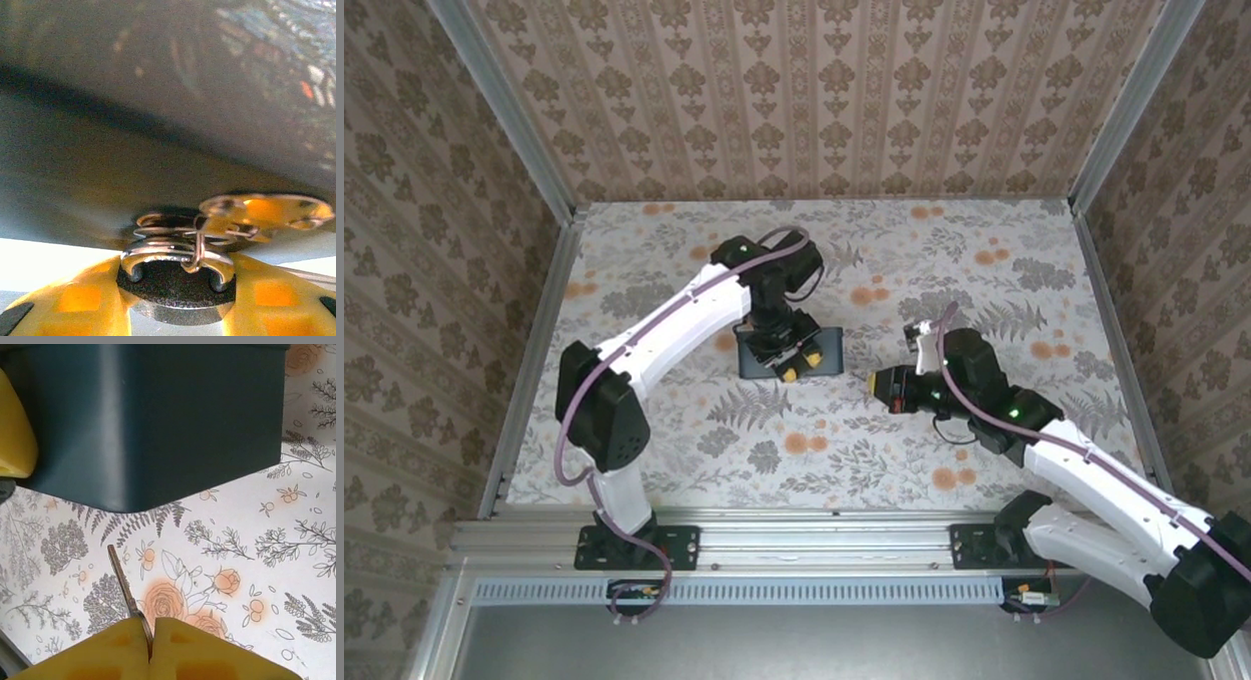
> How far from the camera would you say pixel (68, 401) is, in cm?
13.9 cm
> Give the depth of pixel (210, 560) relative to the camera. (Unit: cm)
28.1 cm
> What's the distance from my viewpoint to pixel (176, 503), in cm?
31.0 cm
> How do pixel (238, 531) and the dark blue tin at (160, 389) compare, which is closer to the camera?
The dark blue tin at (160, 389)
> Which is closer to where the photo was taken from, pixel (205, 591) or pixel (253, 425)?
Pixel (253, 425)
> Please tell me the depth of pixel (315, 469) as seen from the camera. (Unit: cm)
24.8 cm
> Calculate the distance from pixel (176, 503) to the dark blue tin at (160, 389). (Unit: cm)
18.1 cm
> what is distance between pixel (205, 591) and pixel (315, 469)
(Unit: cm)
10.9 cm
